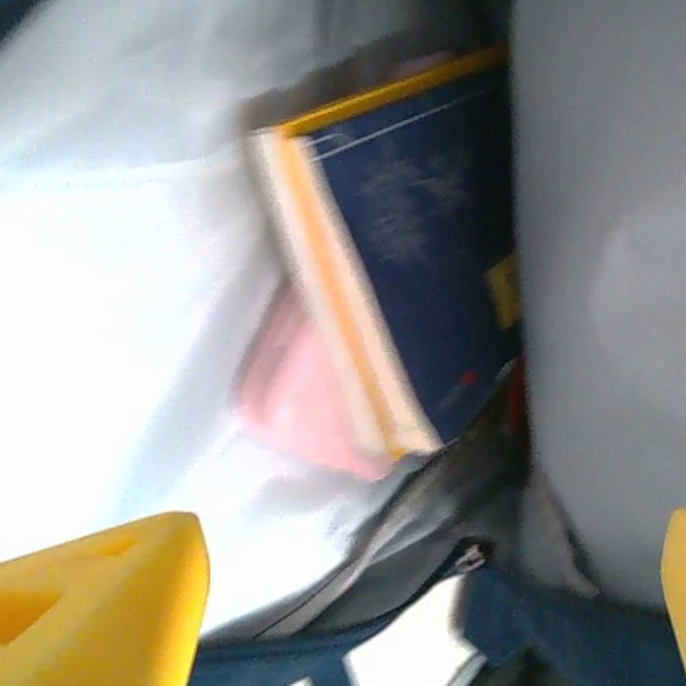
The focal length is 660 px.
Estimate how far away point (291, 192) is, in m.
0.235
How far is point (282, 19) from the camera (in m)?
0.256
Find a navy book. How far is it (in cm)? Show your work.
Pixel: (424, 276)
Edge pixels: (374, 87), (477, 417)
Size in the image = √((477 − 374)² + (417 − 87)²) = 346 px
Actual size ≈ 14.1 cm
Distance = focal length × actual size ÷ size in the image = 660 × 14.1 ÷ 346 = 26.9 cm
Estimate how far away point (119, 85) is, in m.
0.215
